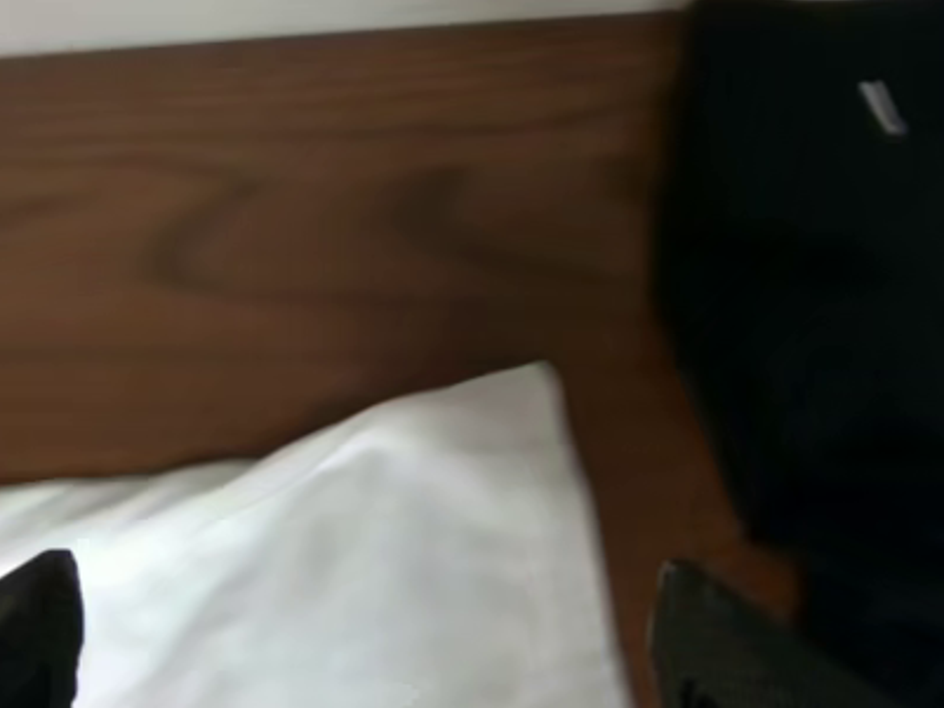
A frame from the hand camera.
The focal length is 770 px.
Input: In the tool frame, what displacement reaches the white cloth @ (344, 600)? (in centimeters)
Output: 0.8 cm to the left; 10.2 cm down; 11.0 cm forward
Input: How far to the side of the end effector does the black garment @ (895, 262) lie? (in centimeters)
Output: 15.7 cm to the right
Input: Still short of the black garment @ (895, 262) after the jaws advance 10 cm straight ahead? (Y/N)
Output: Y
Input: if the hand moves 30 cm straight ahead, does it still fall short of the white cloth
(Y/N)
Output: N
